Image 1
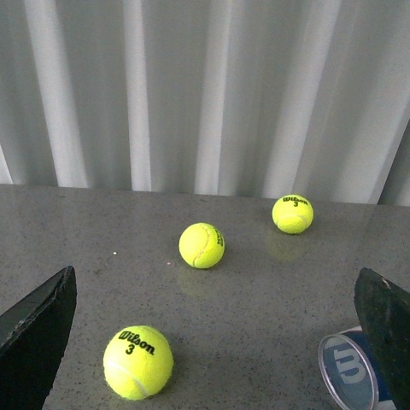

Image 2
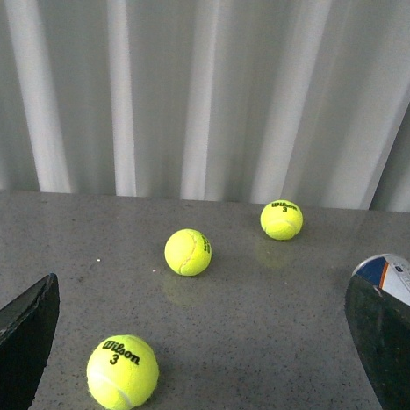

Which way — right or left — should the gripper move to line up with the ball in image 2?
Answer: Left.
